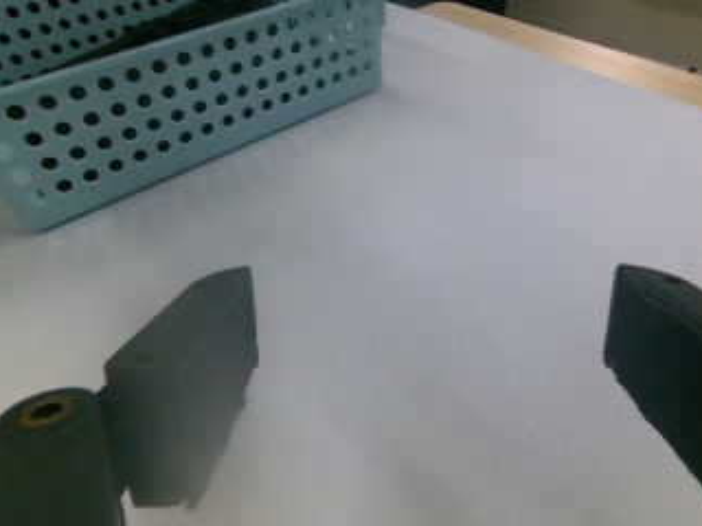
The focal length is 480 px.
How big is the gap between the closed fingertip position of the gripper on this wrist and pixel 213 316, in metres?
0.051

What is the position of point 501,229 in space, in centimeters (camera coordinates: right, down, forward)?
(8.3, -1.9, 25.8)

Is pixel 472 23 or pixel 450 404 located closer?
pixel 450 404

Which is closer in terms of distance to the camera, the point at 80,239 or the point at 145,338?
the point at 145,338

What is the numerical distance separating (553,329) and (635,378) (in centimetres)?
13.0

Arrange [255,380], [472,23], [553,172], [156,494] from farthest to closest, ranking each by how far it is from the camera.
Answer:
[472,23], [553,172], [255,380], [156,494]

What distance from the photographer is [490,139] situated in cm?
32.0

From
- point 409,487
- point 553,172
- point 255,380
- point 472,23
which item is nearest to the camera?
point 409,487

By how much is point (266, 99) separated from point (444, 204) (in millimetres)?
150

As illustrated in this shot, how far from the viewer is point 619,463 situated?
6.51 inches

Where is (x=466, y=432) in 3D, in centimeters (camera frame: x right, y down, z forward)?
(4.5, 6.6, 18.2)

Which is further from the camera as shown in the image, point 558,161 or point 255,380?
point 558,161

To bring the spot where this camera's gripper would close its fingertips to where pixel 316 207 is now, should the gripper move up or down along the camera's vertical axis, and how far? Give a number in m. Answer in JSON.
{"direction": "up", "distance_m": 0.040}

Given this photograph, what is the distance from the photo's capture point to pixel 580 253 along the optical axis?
0.238 metres

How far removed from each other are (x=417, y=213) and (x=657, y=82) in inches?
11.21

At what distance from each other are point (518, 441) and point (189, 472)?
5.63 inches

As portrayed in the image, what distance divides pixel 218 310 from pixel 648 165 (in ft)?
0.966

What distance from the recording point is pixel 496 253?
9.67 inches

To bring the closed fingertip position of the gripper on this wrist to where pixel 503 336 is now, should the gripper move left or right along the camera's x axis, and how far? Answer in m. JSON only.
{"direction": "right", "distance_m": 0.051}

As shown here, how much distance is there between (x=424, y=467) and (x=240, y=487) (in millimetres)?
69

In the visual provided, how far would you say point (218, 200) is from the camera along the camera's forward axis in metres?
0.306

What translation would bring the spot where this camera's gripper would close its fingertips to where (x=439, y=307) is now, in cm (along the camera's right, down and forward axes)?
(2.5, 1.5, 11.4)

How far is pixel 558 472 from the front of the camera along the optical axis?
0.167m

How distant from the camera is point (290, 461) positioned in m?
0.184

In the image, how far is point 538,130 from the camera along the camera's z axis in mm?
322

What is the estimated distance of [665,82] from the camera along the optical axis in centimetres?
38.9

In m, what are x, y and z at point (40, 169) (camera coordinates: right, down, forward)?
(-0.171, -0.052, 0.278)
